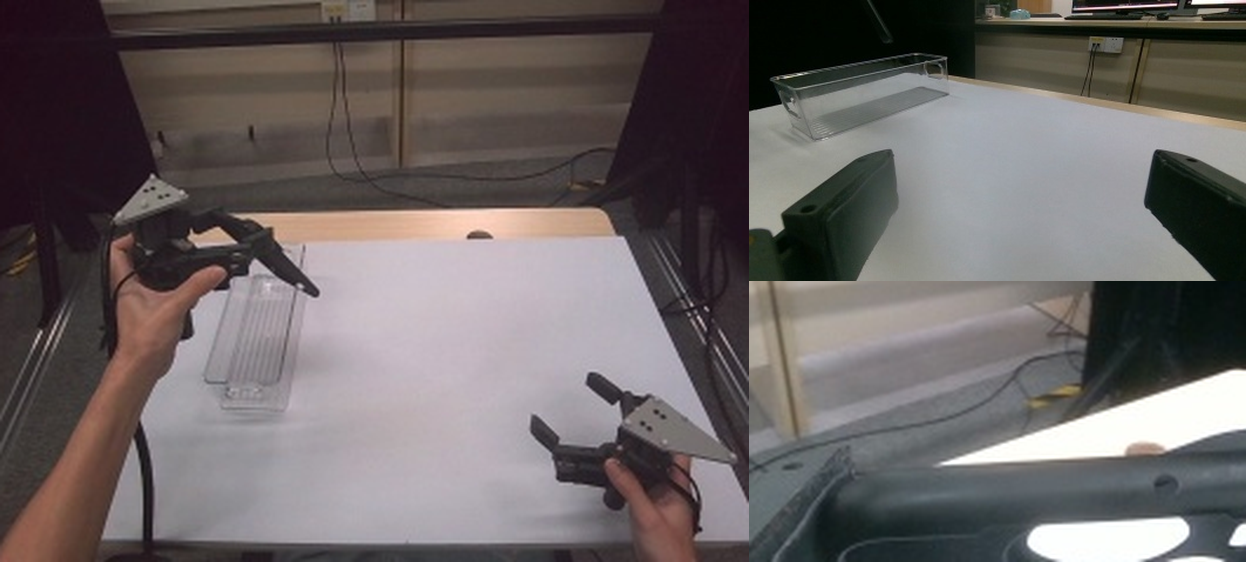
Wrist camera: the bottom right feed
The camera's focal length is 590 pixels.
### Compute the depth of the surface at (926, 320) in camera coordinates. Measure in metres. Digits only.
1.729

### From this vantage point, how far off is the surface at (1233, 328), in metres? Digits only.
1.453

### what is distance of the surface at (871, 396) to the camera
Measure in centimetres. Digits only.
190.1

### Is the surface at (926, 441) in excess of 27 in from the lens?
yep

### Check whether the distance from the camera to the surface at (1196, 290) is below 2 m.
yep

